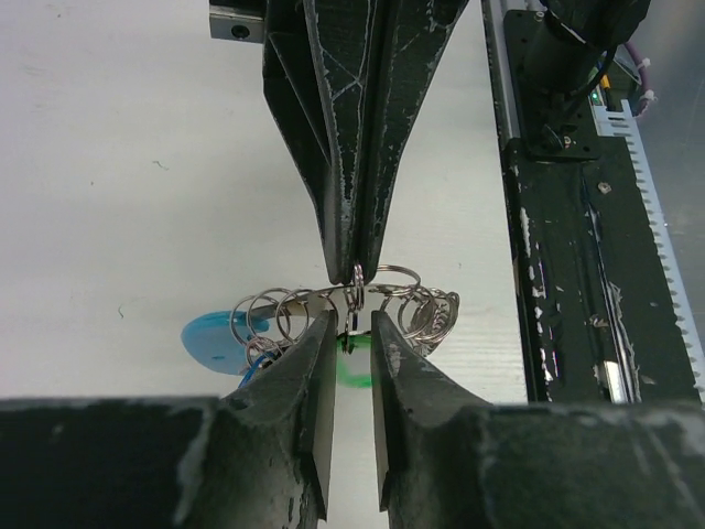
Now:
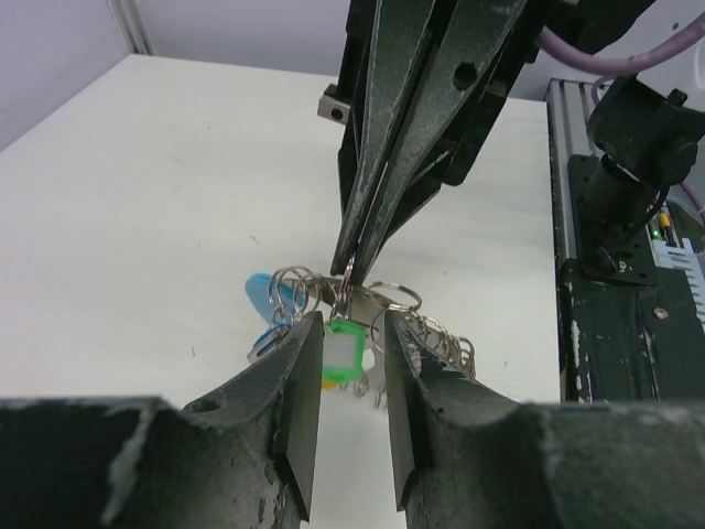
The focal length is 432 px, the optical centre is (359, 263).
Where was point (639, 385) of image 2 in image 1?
[586, 265]
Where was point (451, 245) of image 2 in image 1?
hidden
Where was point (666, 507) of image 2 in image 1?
on the gripper
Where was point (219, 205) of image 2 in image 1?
[103, 125]
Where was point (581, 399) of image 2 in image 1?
[534, 289]
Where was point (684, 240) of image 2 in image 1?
[623, 102]
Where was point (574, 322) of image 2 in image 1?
[522, 209]
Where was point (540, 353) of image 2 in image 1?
[492, 248]
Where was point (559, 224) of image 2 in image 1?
[499, 98]
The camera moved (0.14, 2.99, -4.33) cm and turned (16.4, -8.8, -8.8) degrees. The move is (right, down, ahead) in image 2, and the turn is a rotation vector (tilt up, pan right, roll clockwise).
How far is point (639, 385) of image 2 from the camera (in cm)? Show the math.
Match in image 1: (586, 265)
Lens distortion: small
Corrected for the turn = (586, 265) rotated by (-16.4, 8.8, 8.8) degrees = (682, 447)
Parallax in y = 447 - 385 = 62 px
Pixels from centre = 447 - 263 = 184 px
Depth = (focal length * move down - pixels from centre * move ahead) / parallax = (432 * 2.99 - 184 * (-4.33)) / 62 = (1291.68 - (-796.72)) / 62 = 2088.4 / 62 = 33.7 cm
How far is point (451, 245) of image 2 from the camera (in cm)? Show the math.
Match in image 1: hidden, so can't triangulate
Estimated depth ≈ 44.8 cm
